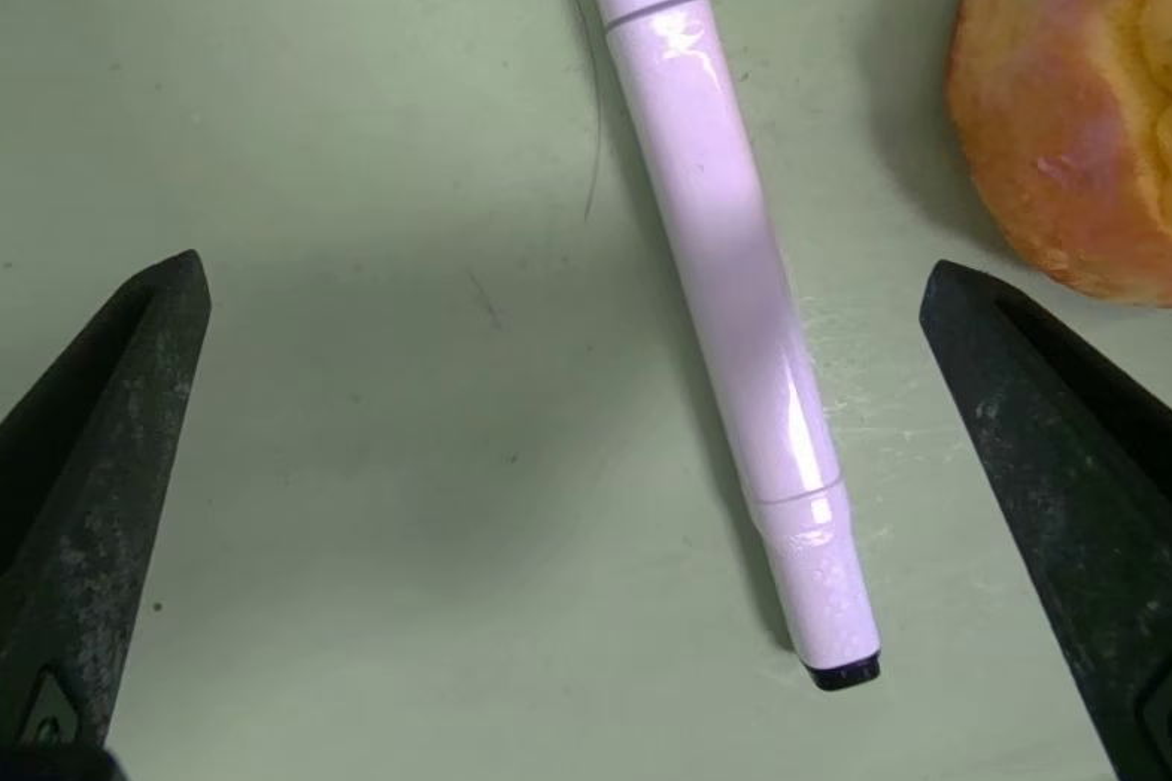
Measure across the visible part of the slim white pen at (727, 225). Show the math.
Actual size ≈ 1.6 cm
Edge pixels: (668, 242), (767, 214)
Size in pixels = sqrt((767 - 668)^2 + (242 - 214)^2) = 103 px
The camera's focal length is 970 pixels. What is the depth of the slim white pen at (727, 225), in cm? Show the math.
Distance = focal length * actual size / size in pixels = 970 * 1.6 / 103 = 15.1 cm
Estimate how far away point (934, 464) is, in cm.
17.1
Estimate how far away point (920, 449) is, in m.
0.17
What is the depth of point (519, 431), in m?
0.17
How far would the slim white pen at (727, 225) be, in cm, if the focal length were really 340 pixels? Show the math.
Distance = focal length * actual size / size in pixels = 340 * 1.6 / 103 = 5.3 cm
